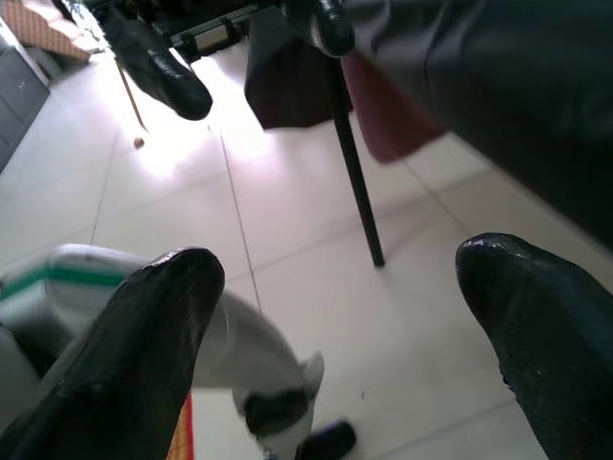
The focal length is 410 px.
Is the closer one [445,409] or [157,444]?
[157,444]

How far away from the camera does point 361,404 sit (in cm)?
81.9

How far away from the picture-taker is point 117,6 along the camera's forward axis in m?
0.193

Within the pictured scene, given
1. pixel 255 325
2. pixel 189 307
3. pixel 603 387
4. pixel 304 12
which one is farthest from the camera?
pixel 255 325

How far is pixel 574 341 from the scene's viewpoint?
6.6 centimetres

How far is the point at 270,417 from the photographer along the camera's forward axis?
1.529ft

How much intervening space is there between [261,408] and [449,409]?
0.487 meters

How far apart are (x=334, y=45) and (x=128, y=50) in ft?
0.291

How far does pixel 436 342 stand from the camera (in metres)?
0.869

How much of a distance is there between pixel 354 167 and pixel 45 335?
23.77 inches

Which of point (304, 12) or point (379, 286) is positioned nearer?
point (304, 12)

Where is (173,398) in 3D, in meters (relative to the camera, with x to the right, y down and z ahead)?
(-0.024, 0.031, 0.076)

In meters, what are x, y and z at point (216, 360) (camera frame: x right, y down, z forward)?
(-0.076, 0.109, 0.346)

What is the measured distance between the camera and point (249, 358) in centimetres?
38.6

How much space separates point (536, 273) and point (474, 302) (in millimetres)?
23

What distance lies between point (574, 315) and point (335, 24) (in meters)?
0.154

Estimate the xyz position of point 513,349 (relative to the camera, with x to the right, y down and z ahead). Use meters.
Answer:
(0.041, 0.024, 0.082)

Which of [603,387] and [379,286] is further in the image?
[379,286]

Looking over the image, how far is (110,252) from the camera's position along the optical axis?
0.955 ft

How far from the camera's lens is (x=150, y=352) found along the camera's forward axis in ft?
0.220

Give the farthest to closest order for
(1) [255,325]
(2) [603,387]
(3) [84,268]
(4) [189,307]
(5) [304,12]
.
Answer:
(1) [255,325], (3) [84,268], (5) [304,12], (4) [189,307], (2) [603,387]

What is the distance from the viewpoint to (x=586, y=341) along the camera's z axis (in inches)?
2.49
